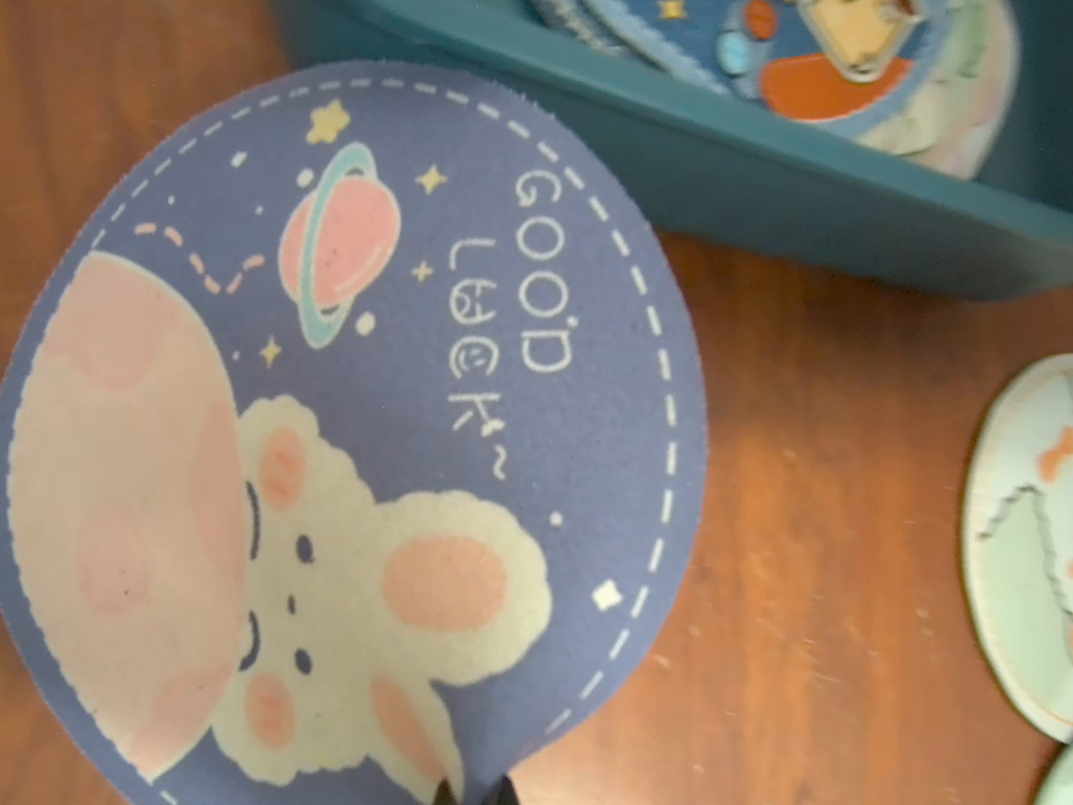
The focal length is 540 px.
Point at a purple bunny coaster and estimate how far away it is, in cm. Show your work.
Position in the image: (343, 450)
Opposite edges: (99, 208), (590, 713)
Apparent size = √((590 - 99)² + (713 - 208)²) = 704 px
Real size ≈ 13.3 cm
Distance = focal length × real size / apparent size = 540 × 13.3 / 704 = 10.2 cm
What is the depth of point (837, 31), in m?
0.20
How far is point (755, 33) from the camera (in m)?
0.19
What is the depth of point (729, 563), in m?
0.20
